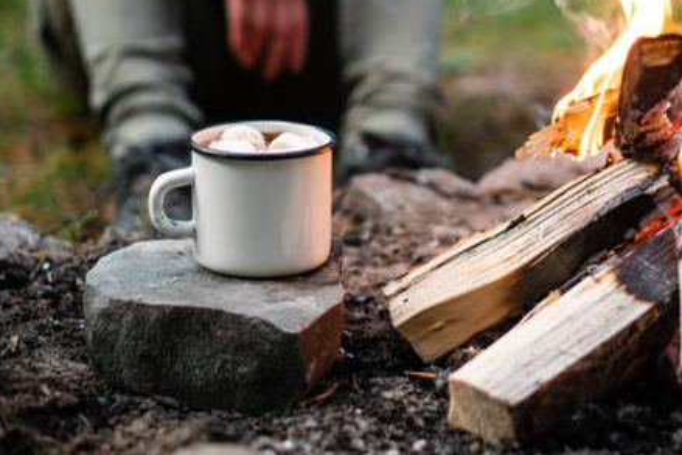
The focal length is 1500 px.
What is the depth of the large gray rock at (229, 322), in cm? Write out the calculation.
Edges: (83, 322), (344, 327)
True size ~ 14.6 cm
Size in the image = sqrt((344 - 83)**2 + (327 - 322)**2) = 261 px
Depth = focal length * true size / size in the image = 1500 * 14.6 / 261 = 83.9 cm
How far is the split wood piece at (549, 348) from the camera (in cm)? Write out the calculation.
Edges: (450, 423), (677, 275)
True size ~ 14.6 cm
Size in the image = sqrt((677 - 450)**2 + (423 - 275)**2) = 271 px
Depth = focal length * true size / size in the image = 1500 * 14.6 / 271 = 80.8 cm
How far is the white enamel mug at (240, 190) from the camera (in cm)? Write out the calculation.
Edges: (147, 199), (331, 199)
True size ~ 10.6 cm
Size in the image = 331 - 147 = 184 px
Depth = focal length * true size / size in the image = 1500 * 10.6 / 184 = 86.4 cm
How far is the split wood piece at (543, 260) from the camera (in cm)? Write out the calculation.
Edges: (396, 331), (661, 172)
True size ~ 18.5 cm
Size in the image = sqrt((661 - 396)**2 + (331 - 172)**2) = 309 px
Depth = focal length * true size / size in the image = 1500 * 18.5 / 309 = 89.8 cm
